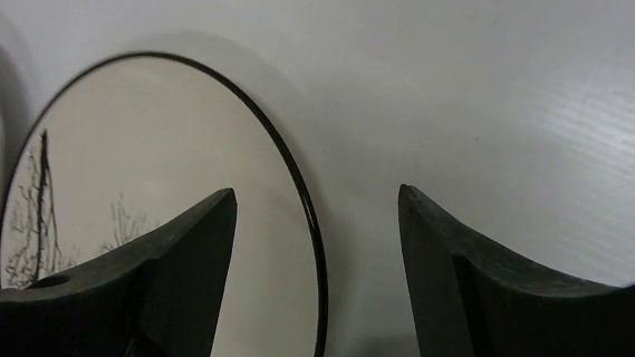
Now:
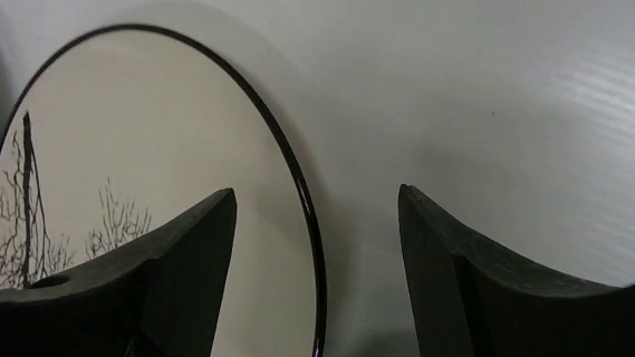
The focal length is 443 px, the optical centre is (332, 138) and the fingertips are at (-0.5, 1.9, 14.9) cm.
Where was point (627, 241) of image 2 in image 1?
[595, 254]
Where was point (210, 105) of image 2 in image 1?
[220, 125]
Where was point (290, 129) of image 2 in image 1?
[294, 147]
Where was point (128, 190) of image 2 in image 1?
[140, 204]
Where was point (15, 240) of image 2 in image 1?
[26, 251]
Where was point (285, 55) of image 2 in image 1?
[290, 80]
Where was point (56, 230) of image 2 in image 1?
[67, 242]
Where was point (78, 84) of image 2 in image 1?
[96, 106]
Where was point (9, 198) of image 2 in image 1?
[23, 211]
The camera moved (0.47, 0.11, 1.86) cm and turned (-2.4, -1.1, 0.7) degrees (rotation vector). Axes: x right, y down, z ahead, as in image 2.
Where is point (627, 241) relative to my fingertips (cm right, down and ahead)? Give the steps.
Same point in image 1: (595, 254)
Lens distortion: small
With the camera's turn undone = (595, 254) rotated by (2.4, 1.1, -0.7) degrees = (605, 232)
Disparity in x = 605 - 627 = -22 px
Pixels from centre = 605 - 332 = 273 px
Depth = (focal length × move right - pixels from centre × move ahead) / disparity = (443 × 0.47 - 273 × 1.86) / (-22) = (208.21 - 507.78) / (-22) = -299.57 / (-22) = 13.6 cm
Right of the camera = (x - centre x) × depth / focal length = (627 - 332) × 13.6 / 443 = 9.1 cm
Down from the camera = (y - centre y) × depth / focal length = (241 - 138) × 13.6 / 443 = 3.2 cm
Offset = (right, down, depth) - fingertips = (9.1, 3.2, 13.6) - (-0.5, 1.9, 14.9) = (9.6, 1.3, -1.3) cm
Would the fingertips close on that exact spot? no
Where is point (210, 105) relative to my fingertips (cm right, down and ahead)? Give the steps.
Same point in image 1: (220, 125)
Lens distortion: small
With the camera's turn undone = (220, 125) rotated by (2.4, 1.1, -0.7) degrees = (229, 108)
Disparity in x = 229 - 210 = 19 px
Pixels from centre = 229 - 332 = -103 px
Depth = (focal length × move right - pixels from centre × move ahead) / disparity = (443 × 0.47 - (-103) × 1.86) / 19 = (208.21 - (-191.58)) / 19 = 399.79 / 19 = 21.0 cm
Right of the camera = (x - centre x) × depth / focal length = (210 - 332) × 21.0 / 443 = -5.8 cm
Down from the camera = (y - centre y) × depth / focal length = (105 - 138) × 21.0 / 443 = -1.6 cm
Offset = (right, down, depth) - fingertips = (-5.8, -1.6, 21.0) - (-0.5, 1.9, 14.9) = (-5.3, -3.5, 6.1) cm
Would the fingertips close on that exact spot? no
